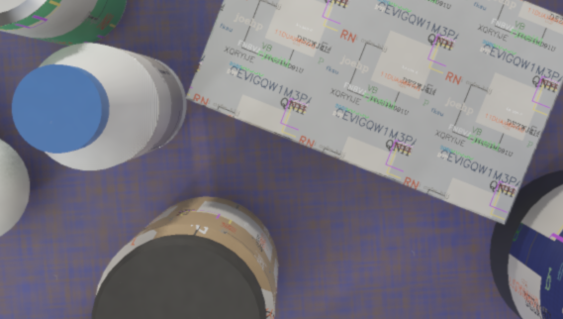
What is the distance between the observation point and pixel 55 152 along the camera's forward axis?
0.992ft

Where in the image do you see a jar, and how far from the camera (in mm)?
(188, 298), 339 mm

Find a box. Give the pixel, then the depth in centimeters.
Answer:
(385, 60), 39.0 centimeters

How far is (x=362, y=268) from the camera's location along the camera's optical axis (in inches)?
18.19

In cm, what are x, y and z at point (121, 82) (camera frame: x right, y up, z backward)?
(-5.9, 2.8, -33.1)

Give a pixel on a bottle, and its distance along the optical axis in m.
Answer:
(98, 106), 0.301 m

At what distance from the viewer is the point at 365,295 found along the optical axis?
463 mm

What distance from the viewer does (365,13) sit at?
0.389 metres

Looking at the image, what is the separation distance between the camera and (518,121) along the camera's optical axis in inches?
15.41

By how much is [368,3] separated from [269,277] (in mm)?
127

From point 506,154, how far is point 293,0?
0.116m

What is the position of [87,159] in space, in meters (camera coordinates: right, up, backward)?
(-0.073, 0.000, -0.336)

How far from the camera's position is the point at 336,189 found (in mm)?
459

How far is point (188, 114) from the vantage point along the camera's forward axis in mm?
457

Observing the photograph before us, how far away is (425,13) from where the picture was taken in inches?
15.30
